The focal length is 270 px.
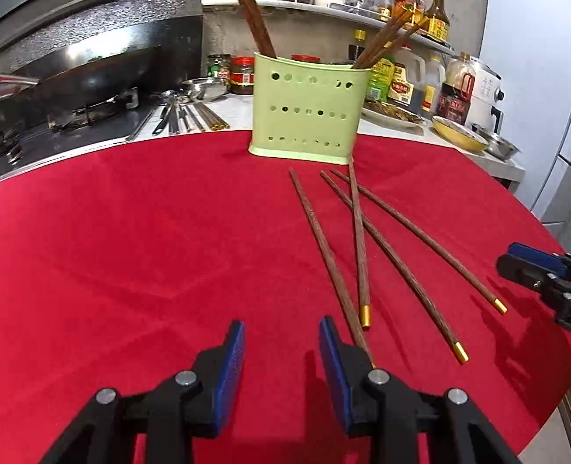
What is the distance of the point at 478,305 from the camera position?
0.183 meters

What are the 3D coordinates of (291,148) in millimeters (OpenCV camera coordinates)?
(8, -110, 341)

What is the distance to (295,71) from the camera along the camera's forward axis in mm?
275

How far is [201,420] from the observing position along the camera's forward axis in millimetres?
56

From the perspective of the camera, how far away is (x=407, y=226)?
25.3 centimetres

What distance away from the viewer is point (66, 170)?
0.987 feet

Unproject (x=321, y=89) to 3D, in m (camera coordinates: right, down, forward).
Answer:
(0.043, -0.172, 0.288)

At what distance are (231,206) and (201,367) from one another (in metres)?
0.184

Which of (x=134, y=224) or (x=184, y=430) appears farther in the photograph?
(x=134, y=224)

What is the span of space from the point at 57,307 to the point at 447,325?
0.288m

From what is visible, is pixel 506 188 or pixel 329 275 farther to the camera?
pixel 506 188

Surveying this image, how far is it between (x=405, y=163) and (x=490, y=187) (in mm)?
202

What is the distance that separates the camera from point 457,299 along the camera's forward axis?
0.611 feet

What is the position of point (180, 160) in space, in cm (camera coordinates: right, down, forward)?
(-13.3, -9.5, 32.0)

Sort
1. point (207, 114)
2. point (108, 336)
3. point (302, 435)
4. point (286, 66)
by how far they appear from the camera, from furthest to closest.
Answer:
point (207, 114)
point (286, 66)
point (108, 336)
point (302, 435)

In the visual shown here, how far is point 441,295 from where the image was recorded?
0.188m

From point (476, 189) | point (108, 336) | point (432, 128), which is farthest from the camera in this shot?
point (432, 128)

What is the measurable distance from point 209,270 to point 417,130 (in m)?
0.659

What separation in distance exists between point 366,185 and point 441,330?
194 millimetres

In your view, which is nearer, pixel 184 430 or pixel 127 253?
pixel 184 430

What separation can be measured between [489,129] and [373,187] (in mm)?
880

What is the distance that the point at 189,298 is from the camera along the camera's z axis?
0.542 ft

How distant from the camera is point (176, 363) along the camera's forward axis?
13.0cm
